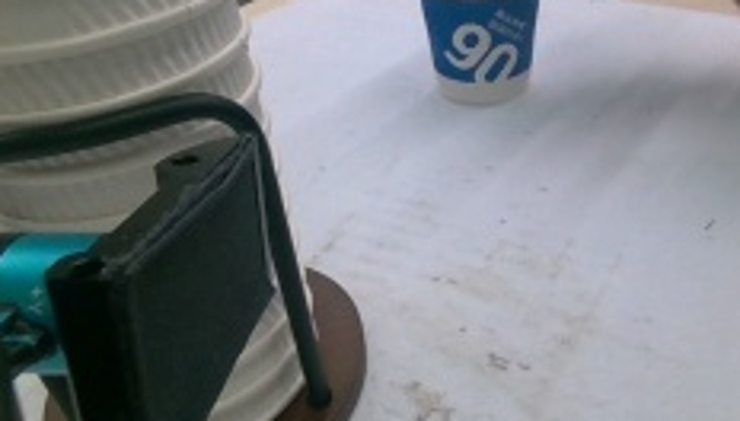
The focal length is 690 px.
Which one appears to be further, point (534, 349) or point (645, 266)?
point (645, 266)

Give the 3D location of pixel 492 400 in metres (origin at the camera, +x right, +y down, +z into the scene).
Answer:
(0.042, 0.064, 0.236)

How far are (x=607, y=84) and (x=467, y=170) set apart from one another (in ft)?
0.42

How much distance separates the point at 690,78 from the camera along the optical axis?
1.346ft

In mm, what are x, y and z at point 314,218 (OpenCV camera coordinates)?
(-25, 3, 334)

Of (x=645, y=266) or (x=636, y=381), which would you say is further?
(x=645, y=266)

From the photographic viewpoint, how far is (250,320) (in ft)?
0.34

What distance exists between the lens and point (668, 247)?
0.29 m

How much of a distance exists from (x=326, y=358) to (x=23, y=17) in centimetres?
14.7

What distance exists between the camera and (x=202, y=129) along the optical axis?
0.563 ft

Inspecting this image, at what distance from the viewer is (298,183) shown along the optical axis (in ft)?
1.19

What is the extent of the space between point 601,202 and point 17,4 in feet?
0.83

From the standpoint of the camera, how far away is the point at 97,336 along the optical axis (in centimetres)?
7.1

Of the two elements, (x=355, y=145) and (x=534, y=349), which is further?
(x=355, y=145)

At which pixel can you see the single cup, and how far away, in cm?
[480, 11], 36.6 cm

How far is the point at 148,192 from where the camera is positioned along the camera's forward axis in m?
0.17

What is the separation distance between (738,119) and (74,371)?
0.38 meters

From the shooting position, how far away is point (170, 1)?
0.512ft
